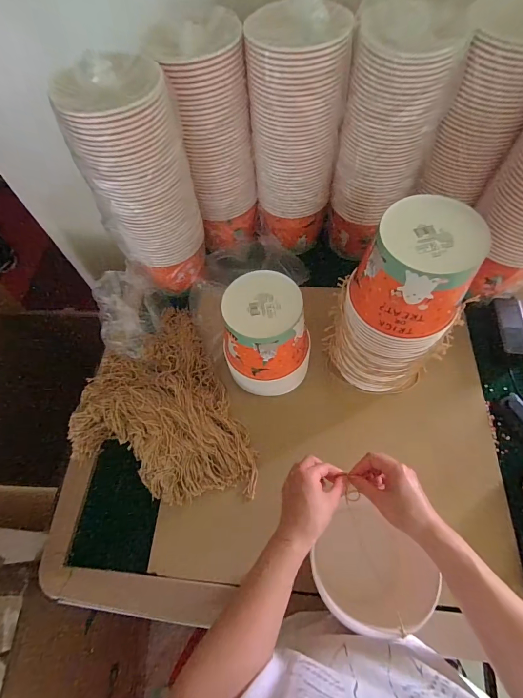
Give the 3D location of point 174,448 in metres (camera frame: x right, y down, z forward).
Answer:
(-0.156, 0.177, 0.618)

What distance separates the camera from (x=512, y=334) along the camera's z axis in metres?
0.688

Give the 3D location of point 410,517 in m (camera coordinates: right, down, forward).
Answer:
(0.175, 0.198, 0.407)

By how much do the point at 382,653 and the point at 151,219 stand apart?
67.9 cm

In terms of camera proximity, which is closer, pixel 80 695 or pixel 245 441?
pixel 245 441

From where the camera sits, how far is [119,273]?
31.28 inches

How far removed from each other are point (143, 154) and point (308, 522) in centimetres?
55.7

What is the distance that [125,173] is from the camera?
1.739 ft

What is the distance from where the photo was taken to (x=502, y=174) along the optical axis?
60.4 centimetres

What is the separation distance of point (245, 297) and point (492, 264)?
50.2cm

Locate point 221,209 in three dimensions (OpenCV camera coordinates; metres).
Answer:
(-0.082, -0.289, 0.716)

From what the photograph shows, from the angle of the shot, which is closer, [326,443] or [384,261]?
[384,261]

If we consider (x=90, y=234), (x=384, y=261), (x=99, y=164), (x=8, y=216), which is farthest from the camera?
(x=90, y=234)

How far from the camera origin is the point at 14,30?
0.870 metres

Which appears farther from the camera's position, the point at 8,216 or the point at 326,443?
the point at 8,216

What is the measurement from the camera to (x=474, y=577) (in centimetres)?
36.1

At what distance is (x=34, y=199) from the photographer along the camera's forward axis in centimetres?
108.4

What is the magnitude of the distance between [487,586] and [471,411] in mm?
373

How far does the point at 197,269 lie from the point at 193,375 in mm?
250

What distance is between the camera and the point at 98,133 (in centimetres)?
47.8

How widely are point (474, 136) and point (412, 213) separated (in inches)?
11.40

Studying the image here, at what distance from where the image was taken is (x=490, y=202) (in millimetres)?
637

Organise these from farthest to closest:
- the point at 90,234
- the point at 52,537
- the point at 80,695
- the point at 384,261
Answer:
1. the point at 90,234
2. the point at 80,695
3. the point at 52,537
4. the point at 384,261
